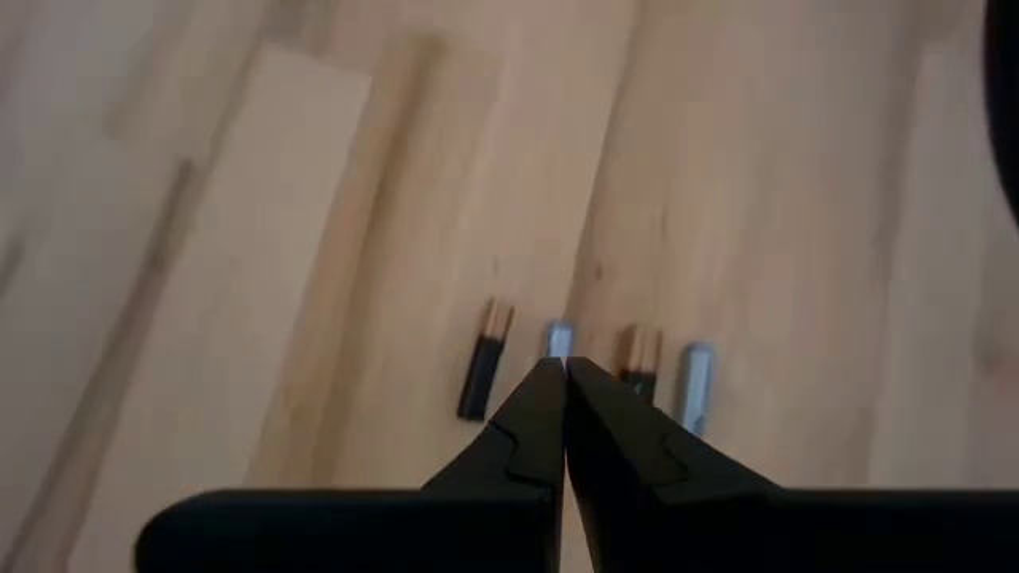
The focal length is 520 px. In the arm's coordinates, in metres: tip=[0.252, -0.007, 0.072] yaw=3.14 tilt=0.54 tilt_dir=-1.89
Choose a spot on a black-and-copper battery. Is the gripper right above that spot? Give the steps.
Black-and-copper battery: at (497, 320)
Where the gripper would land: (502, 380)
Error right in the picture: about -0.001 m
Error up in the picture: about 0.021 m
Picture right, in the arm's axes = (cos(yaw), sin(yaw)) = (cos(3.14), sin(3.14)) = (-1.000, 0.002)
Picture up, in the arm's axes = (-sin(yaw), cos(yaw)) = (-0.002, -1.000)
Move = error right * picture right + error up * picture up = -0.001 * (-1.000, 0.002) + 0.021 * (-0.002, -1.000) = (0.001, -0.021) m
Goal = tip + move = (0.252, -0.007) + (0.001, -0.021) = (0.253, -0.028) m
Distance to move = sqrt(0.001^2 + (-0.021)^2) = 0.021 m
Lined up (within 0.02 m)? 0.021 >= 0.02, so no
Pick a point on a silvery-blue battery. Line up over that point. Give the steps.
Silvery-blue battery: at (698, 355)
Where the gripper would land: (502, 380)
Error right in the picture: about 0.076 m
Error up in the picture: about 0.008 m
Picture right, in the arm's axes = (cos(yaw), sin(yaw)) = (cos(3.14), sin(3.14)) = (-1.000, 0.002)
Picture up, in the arm's axes = (-sin(yaw), cos(yaw)) = (-0.002, -1.000)
Move = error right * picture right + error up * picture up = 0.076 * (-1.000, 0.002) + 0.008 * (-0.002, -1.000) = (-0.076, -0.008) m
Goal = tip + move = (0.252, -0.007) + (-0.076, -0.008) = (0.176, -0.015) m
Distance to move = sqrt((-0.076)^2 + (-0.008)^2) = 0.076 m
Lined up before the move (within 0.02 m)? 0.076 >= 0.02, so no
